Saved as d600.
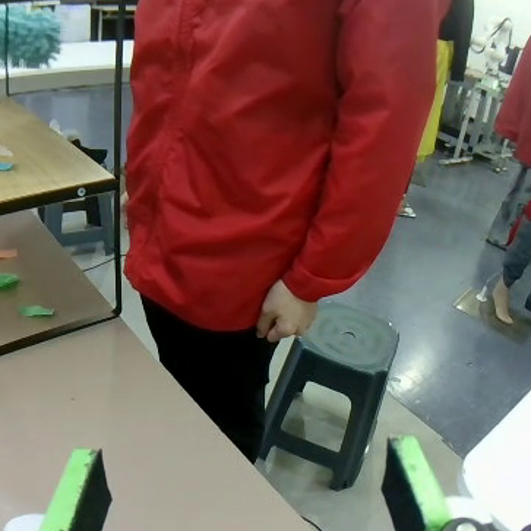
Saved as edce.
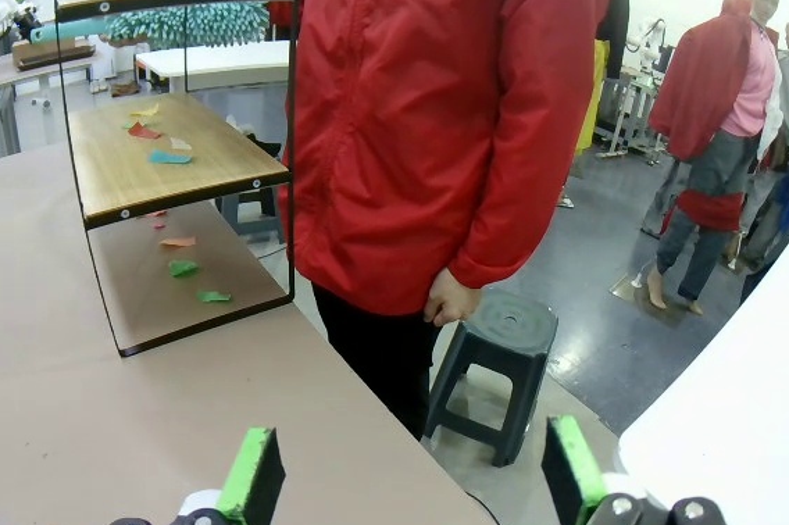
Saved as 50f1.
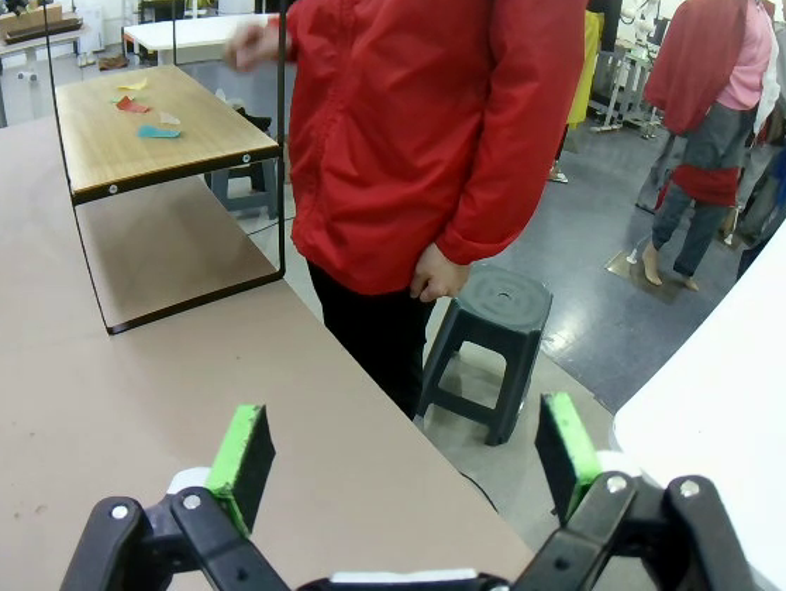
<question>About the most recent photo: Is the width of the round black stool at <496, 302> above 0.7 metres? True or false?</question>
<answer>False</answer>
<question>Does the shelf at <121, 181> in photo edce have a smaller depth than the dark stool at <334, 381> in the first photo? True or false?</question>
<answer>True</answer>
